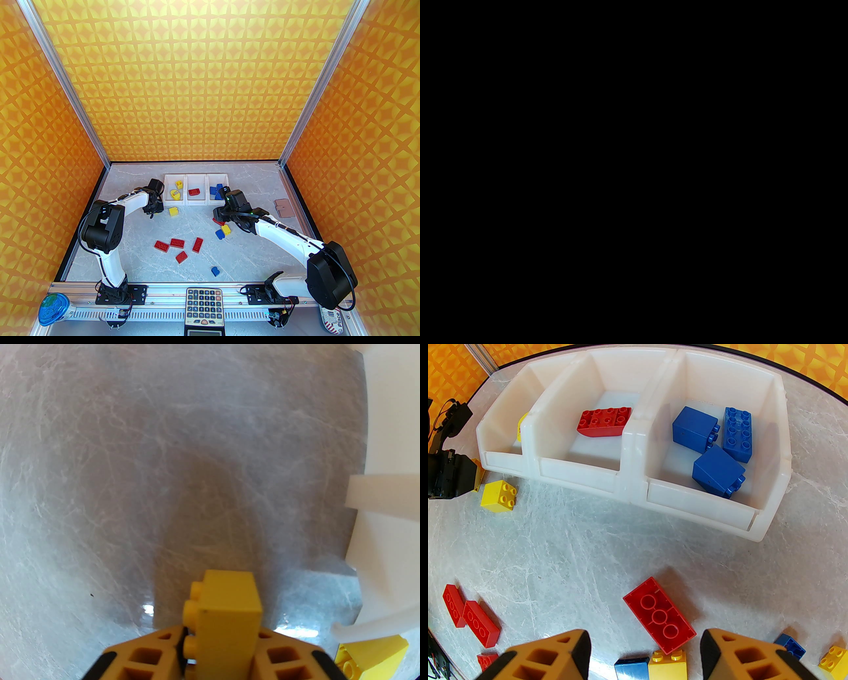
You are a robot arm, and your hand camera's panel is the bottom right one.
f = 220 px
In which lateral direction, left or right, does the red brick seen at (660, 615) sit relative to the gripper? Right
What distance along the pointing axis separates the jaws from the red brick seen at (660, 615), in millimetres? 62 mm
